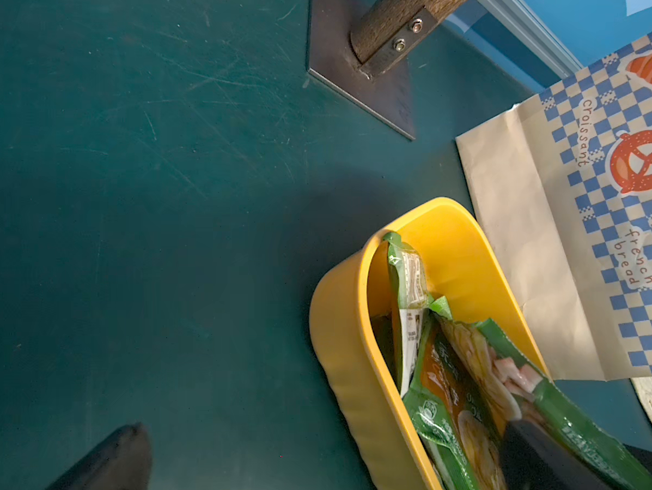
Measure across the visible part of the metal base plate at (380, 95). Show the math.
Real size ≈ 14.8 cm
Opposite edges: (310, 4), (410, 139)
Size in pixels = √((410 - 310)² + (139 - 4)²) = 168 px
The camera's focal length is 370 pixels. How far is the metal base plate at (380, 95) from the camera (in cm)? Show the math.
Distance from the camera = focal length × real size / size in pixels = 370 × 14.8 / 168 = 32.6 cm
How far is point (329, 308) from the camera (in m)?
0.202
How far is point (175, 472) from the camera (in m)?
0.165
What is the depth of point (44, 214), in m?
0.162
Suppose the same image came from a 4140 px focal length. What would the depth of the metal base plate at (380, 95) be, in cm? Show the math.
Distance from the camera = focal length × real size / size in pixels = 4140 × 14.8 / 168 = 364.7 cm
